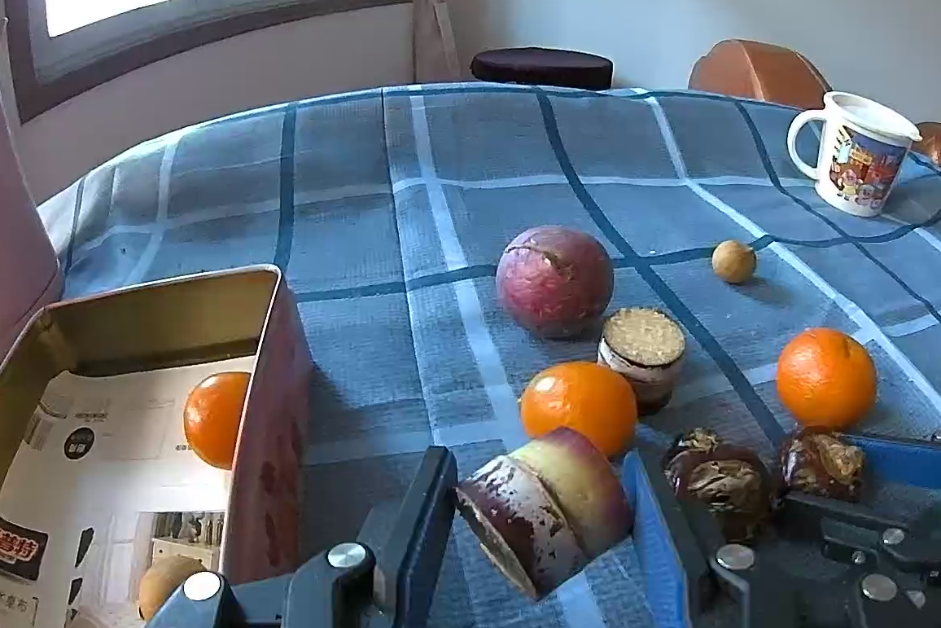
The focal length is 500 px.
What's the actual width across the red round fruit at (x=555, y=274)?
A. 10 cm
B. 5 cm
B.
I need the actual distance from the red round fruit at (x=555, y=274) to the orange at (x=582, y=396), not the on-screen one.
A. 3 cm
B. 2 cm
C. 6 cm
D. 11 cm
C.
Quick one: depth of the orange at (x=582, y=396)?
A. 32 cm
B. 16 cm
B.
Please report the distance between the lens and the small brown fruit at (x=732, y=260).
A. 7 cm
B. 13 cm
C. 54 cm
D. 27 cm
D.
